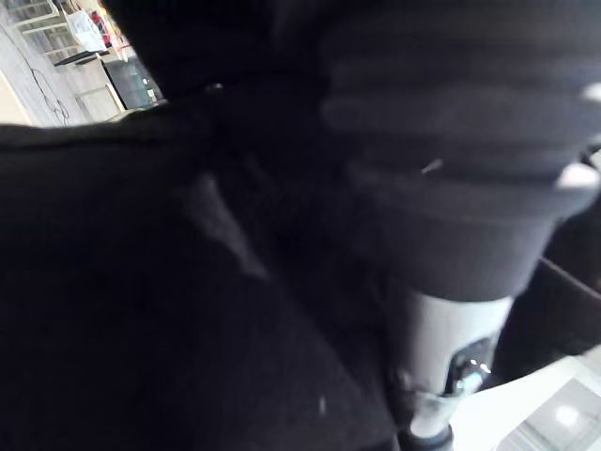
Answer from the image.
In this image, which is closer: pixel (459,140) or pixel (66,153)?
Pixel (459,140)
In this image, which is closer: pixel (568,57) or pixel (392,358)?
Pixel (568,57)
If you measured straight from pixel (66,153) to pixel (568,57) with a ruler, what would you get?
0.124 m
Quick one: depth of pixel (470,313)?
0.072 m
